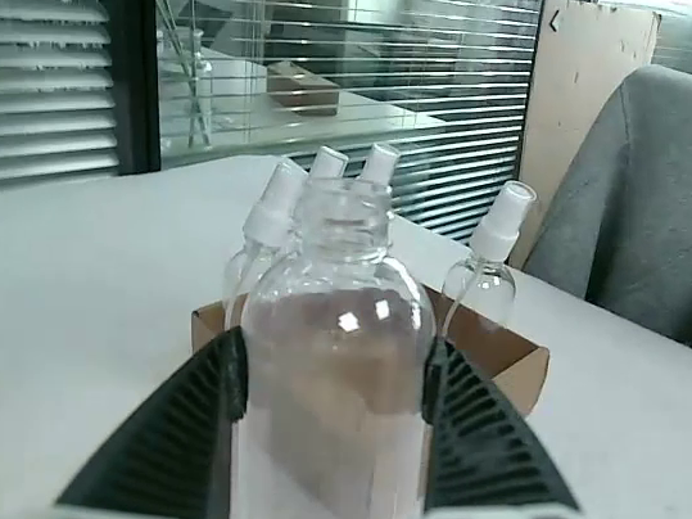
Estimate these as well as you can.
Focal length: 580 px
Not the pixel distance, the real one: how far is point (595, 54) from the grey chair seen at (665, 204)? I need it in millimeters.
632 millimetres or so.
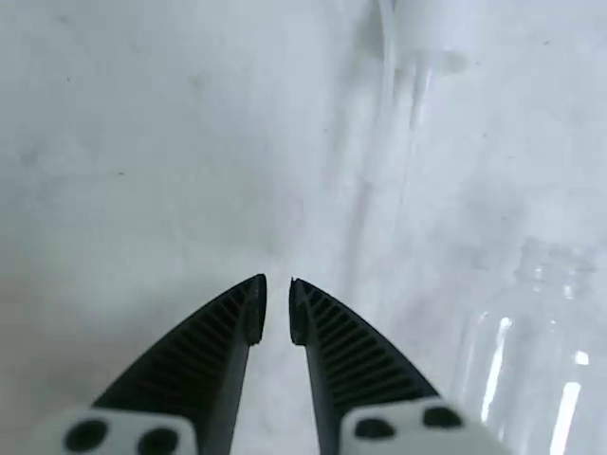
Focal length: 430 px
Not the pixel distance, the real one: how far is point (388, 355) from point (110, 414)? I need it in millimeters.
56 millimetres or so.
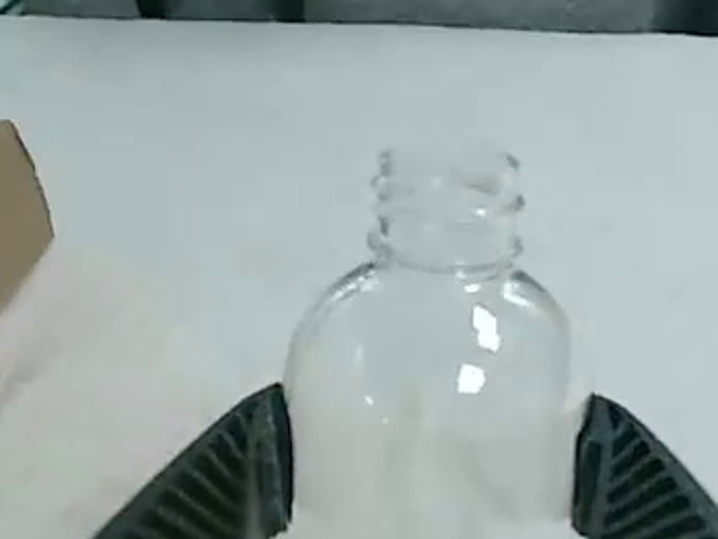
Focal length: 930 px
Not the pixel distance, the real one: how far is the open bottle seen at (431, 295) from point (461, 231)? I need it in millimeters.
10 millimetres or so.
